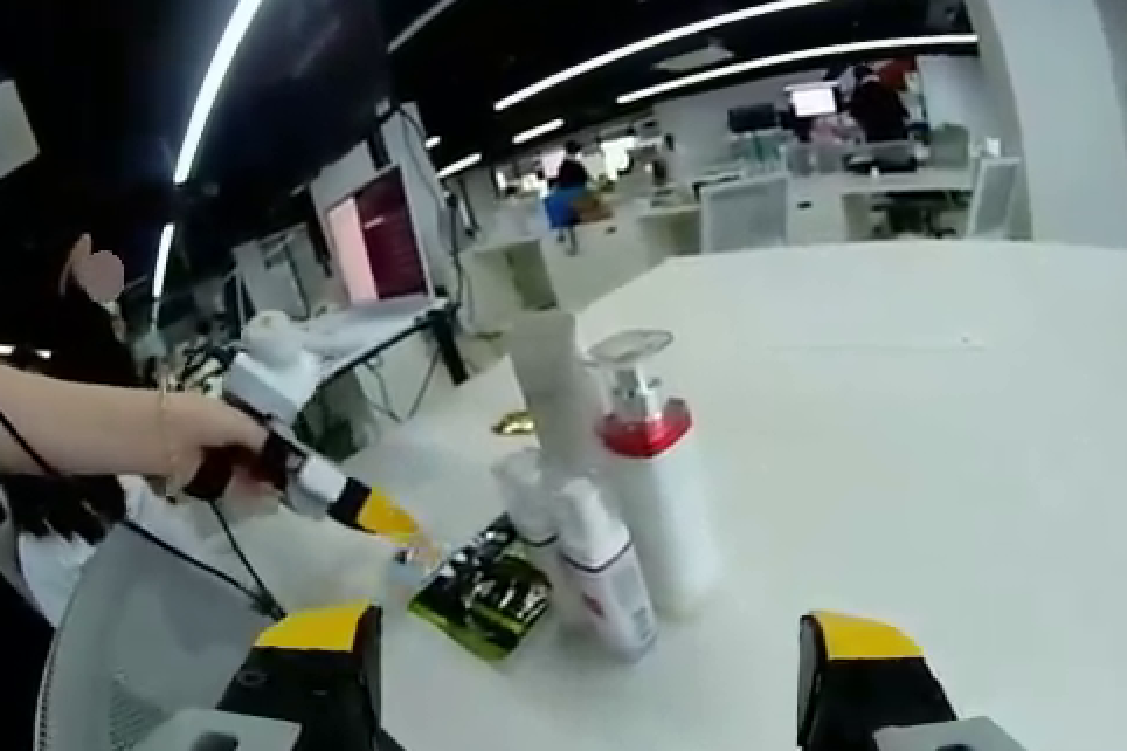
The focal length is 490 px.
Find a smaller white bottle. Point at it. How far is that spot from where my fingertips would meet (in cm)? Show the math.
Where the fingertips would meet: pixel (608, 582), depth ~ 12.8 cm
Smaller white bottle: pixel (599, 562), depth ~ 21.8 cm
Forward = object depth - fingertip depth = 21.8 - 12.8 = 9.0 cm
Right of the fingertips ~ 0.4 cm
Down from the fingertips ~ 2.9 cm
Distance = sqrt(forward**2 + right**2 + down**2) = sqrt(9.0**2 + 0.4**2 + 2.9**2) = 9.5 cm
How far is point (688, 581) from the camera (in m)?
0.255
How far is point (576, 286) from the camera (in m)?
3.275
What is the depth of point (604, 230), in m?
2.966
